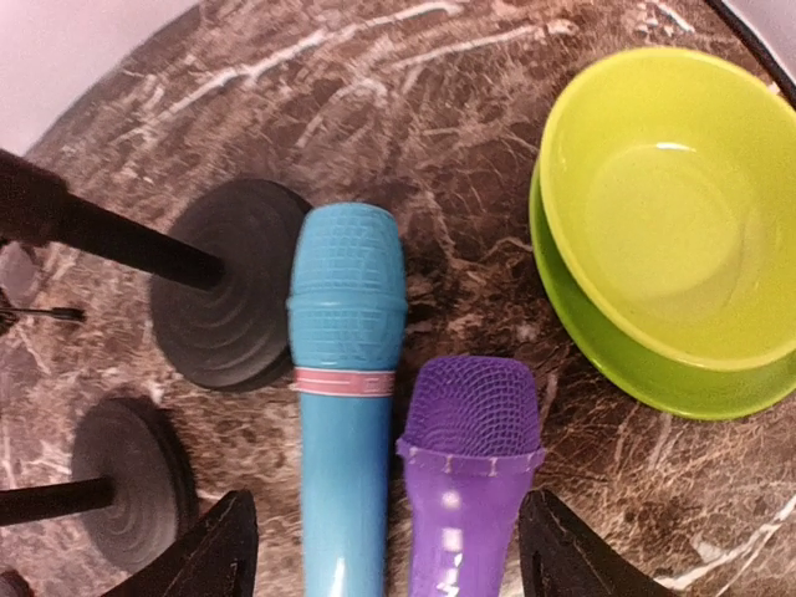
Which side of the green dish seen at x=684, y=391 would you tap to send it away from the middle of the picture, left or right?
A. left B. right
A. left
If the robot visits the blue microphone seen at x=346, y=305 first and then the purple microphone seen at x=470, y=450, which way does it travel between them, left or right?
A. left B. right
B. right
